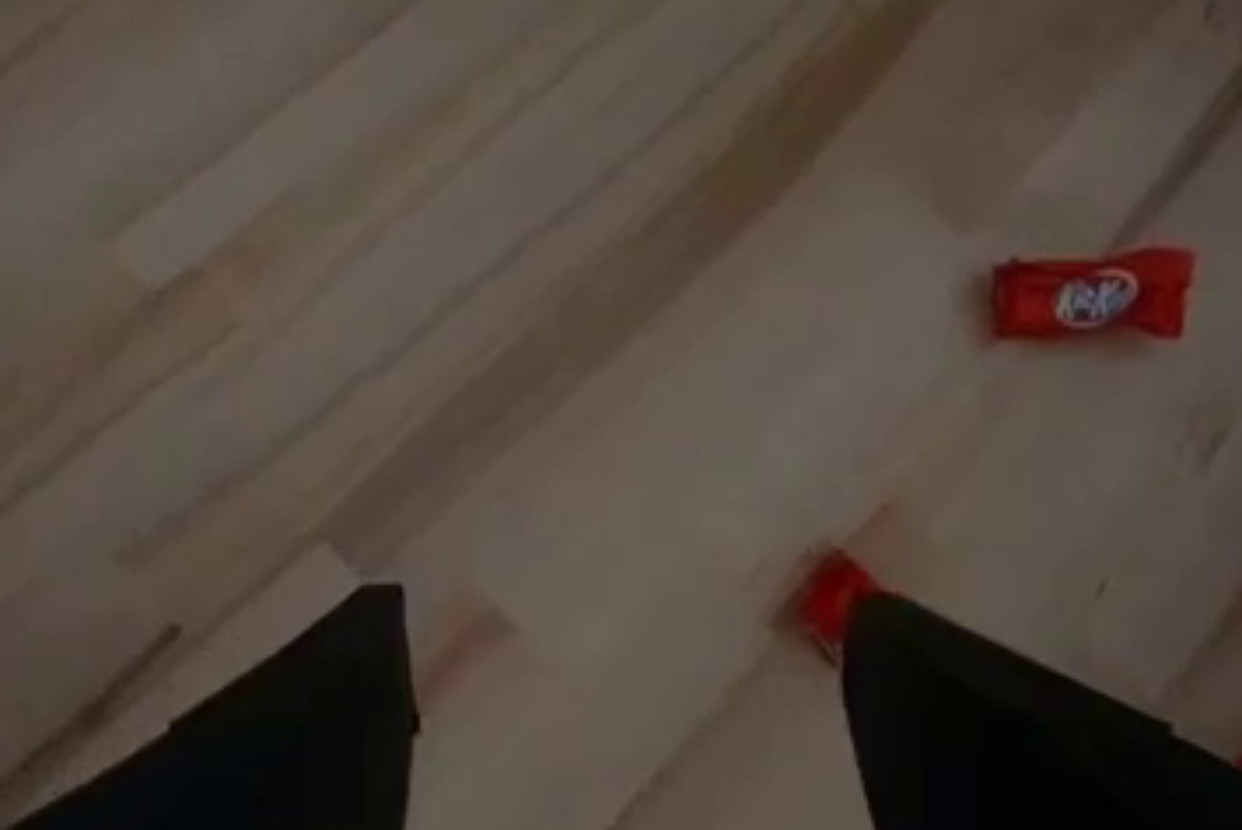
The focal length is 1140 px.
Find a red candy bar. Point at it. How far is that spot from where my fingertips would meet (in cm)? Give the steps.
Where the fingertips would meet: pixel (644, 654), depth ≈ 11.0 cm
Red candy bar: pixel (1058, 299), depth ≈ 44.5 cm
Forward = object depth - fingertip depth = 44.5 - 11.0 = 33.5 cm
Right of the fingertips ≈ 19.4 cm
Down from the fingertips ≈ -8.1 cm
Distance = sqrt(forward^2 + right^2 + down^2) = sqrt(33.5^2 + 19.4^2 + (-8.1)^2) = 39.6 cm
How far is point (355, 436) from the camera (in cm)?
38.0
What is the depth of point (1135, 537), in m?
0.452
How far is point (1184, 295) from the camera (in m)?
0.447
